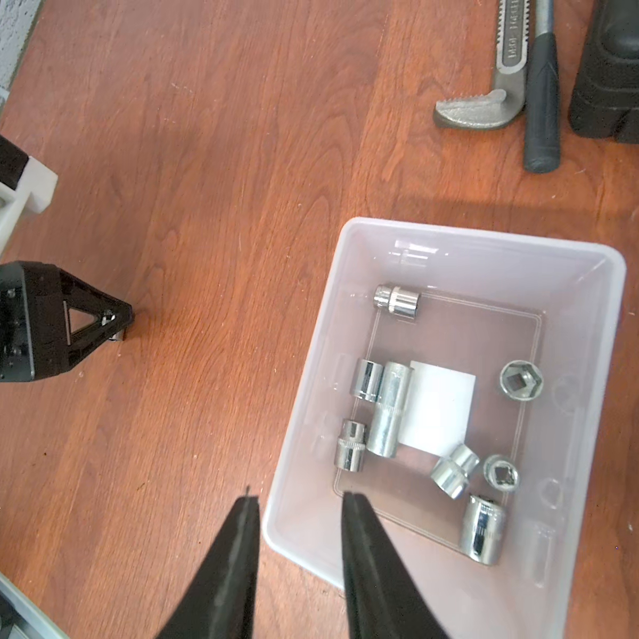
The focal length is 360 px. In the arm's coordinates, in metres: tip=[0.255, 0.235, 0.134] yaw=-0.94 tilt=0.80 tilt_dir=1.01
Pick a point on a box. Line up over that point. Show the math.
Box: at (478, 237)
Spot straight below the gripper: (382, 465)
Offset right in the picture ~ 0.055 m
Offset up in the picture ~ 0.095 m
Picture right, in the arm's axes = (cos(yaw), sin(yaw)) = (cos(-0.94), sin(-0.94)) = (0.590, -0.808)
Picture up, in the arm's axes = (-sin(yaw), cos(yaw)) = (0.808, 0.590)
Move = offset right * picture right + offset up * picture up = 0.055 * (0.590, -0.808) + 0.095 * (0.808, 0.590) = (0.109, 0.012) m
Target = tip + move = (0.255, 0.235) + (0.109, 0.012) = (0.364, 0.247) m
Distance to move = sqrt(0.109**2 + 0.012**2) = 0.110 m
Lined up before the move (within 0.02 m)? 0.110 >= 0.02, so no
